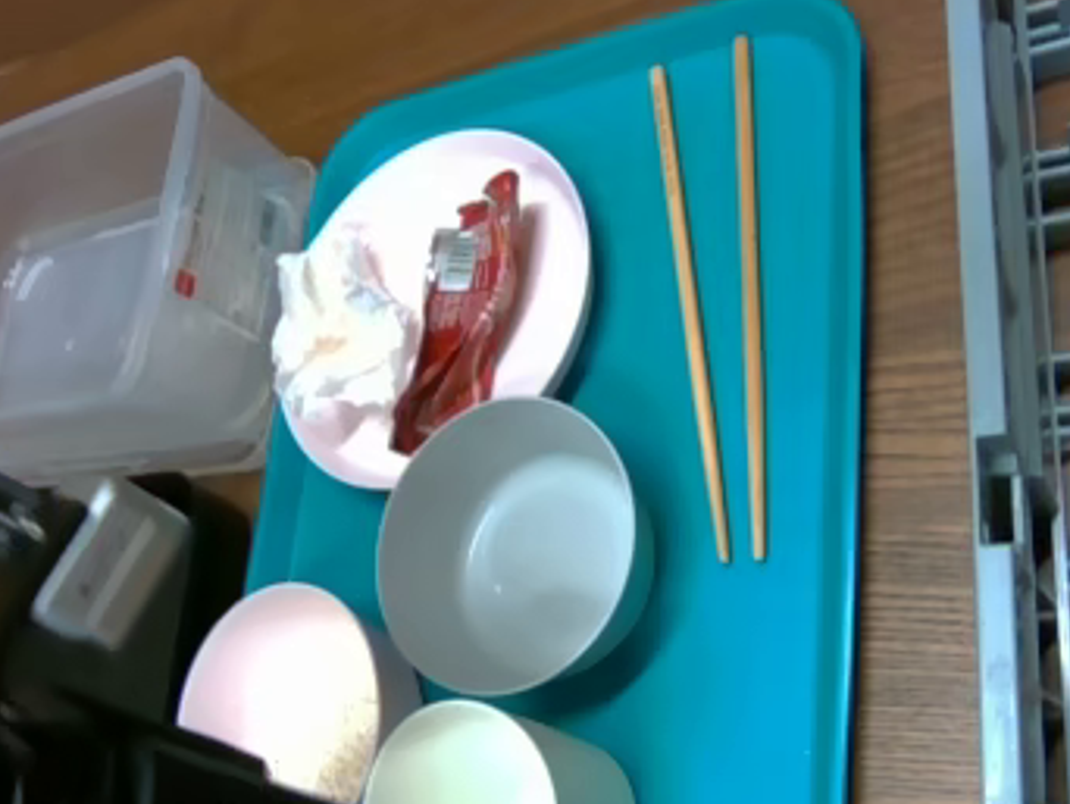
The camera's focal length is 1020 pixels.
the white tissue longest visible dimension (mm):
112
